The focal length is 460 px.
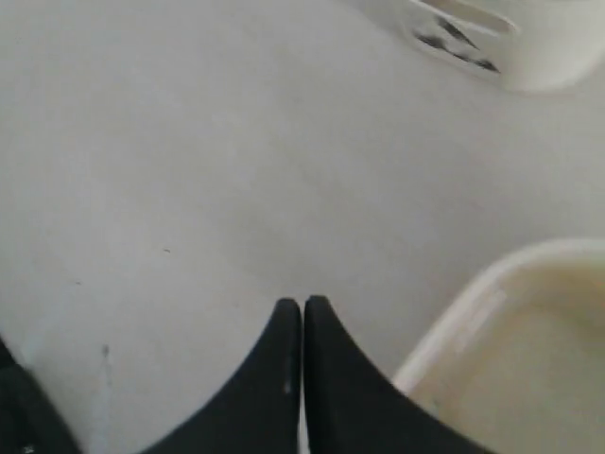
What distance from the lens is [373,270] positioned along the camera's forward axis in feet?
1.15

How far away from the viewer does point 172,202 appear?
425mm

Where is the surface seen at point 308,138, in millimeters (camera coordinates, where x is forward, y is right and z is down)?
(391, 6, -58)

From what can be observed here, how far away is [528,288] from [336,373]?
271 mm

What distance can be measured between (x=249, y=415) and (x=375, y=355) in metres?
0.29

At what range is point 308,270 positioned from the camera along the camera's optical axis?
367 mm

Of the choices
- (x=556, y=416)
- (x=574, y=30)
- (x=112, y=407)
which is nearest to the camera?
(x=574, y=30)

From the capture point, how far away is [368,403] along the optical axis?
0.07 m

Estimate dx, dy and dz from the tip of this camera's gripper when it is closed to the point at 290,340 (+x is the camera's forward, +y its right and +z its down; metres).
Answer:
(-0.025, -0.002, -0.005)

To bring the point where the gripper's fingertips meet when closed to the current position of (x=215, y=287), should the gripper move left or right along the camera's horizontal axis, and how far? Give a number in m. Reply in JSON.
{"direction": "left", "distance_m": 0.072}

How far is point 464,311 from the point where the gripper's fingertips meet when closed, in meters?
0.23

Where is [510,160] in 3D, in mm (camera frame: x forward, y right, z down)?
(332, 149, -33)

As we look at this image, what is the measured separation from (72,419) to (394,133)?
0.37 meters

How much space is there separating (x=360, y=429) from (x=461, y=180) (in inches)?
11.86

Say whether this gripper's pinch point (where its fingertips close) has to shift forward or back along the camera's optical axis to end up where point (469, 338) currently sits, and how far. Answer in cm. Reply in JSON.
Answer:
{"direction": "forward", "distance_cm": 19.2}

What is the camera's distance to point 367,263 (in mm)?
353

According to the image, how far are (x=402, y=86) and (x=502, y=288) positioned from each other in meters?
0.17

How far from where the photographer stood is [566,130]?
0.32 metres

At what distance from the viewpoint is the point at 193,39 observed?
18.05 inches

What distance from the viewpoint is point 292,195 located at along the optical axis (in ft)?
1.26

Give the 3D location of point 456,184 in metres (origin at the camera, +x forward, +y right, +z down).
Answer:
(0.342, 0.113, -0.016)

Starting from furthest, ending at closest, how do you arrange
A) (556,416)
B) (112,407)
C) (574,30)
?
(112,407) > (556,416) > (574,30)

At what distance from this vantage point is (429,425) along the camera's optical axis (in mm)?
66

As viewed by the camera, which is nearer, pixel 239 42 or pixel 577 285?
pixel 577 285

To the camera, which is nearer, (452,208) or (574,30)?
(574,30)

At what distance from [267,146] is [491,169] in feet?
0.59
